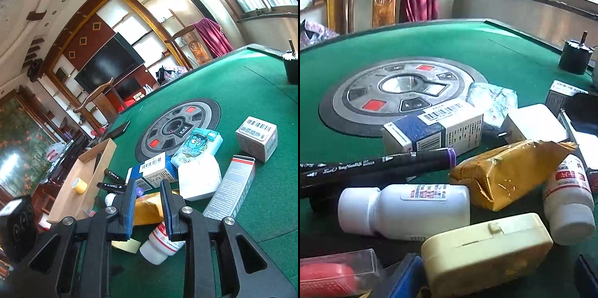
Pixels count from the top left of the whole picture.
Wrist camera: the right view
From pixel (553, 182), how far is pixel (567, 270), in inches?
It's about 2.4 inches.
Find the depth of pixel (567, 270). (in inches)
It's 4.9 inches away.
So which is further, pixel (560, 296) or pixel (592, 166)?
Pixel (592, 166) is deeper.
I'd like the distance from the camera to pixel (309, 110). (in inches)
About 10.8 inches.
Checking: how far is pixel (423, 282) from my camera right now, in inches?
The depth is 4.1 inches.
